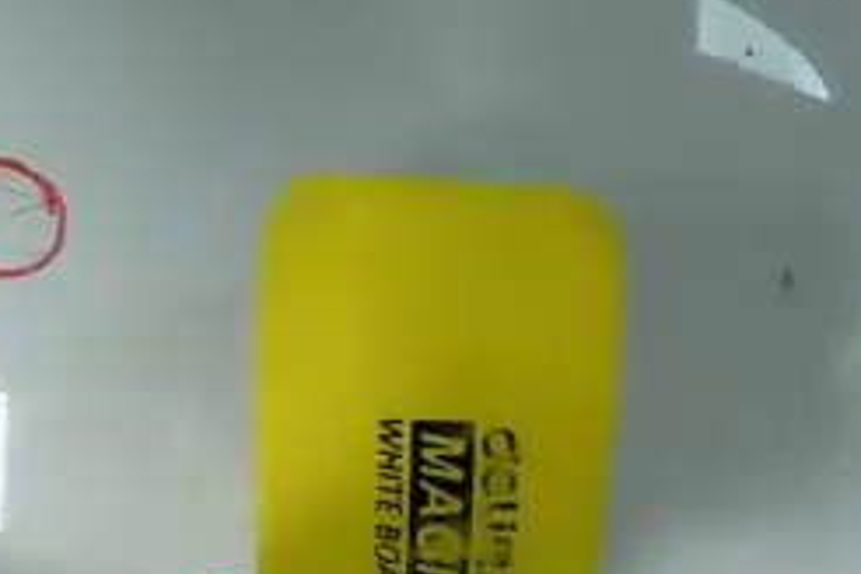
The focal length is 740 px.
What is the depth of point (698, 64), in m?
0.162
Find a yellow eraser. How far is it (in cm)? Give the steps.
Pixel: (439, 358)
Endpoints: (259, 514), (599, 526)
Span in pixels = √((599 - 259)² + (526 - 514)²) = 340 px
Physical span ≈ 4.5 cm
Distance = focal length × physical span / span in pixels = 740 × 4.5 / 340 = 9.8 cm
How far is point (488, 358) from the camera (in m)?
0.094
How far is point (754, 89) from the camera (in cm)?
16.4
